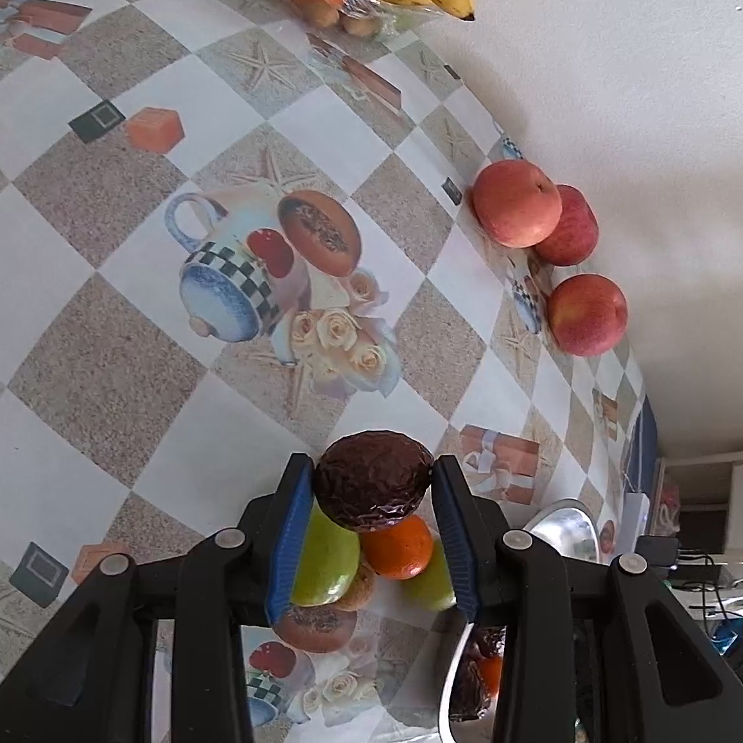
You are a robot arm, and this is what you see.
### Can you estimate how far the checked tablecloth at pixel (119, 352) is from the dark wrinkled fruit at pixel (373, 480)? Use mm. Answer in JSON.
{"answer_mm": 111}

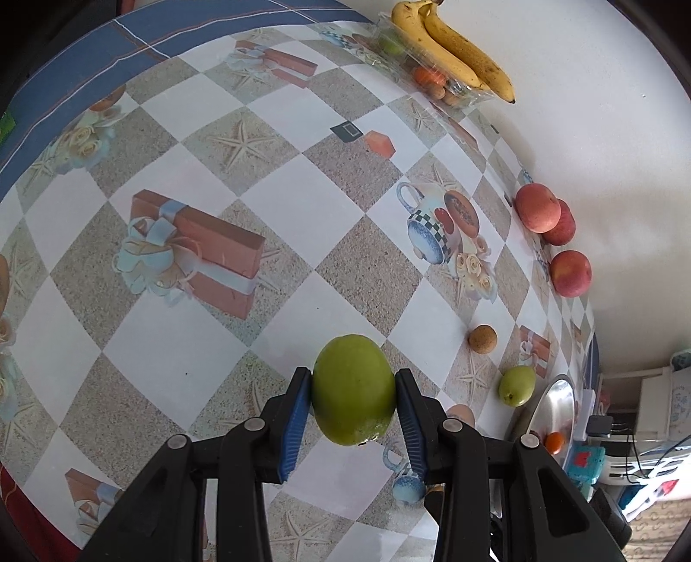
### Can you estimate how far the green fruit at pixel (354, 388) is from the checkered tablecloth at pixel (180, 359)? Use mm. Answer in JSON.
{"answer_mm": 94}

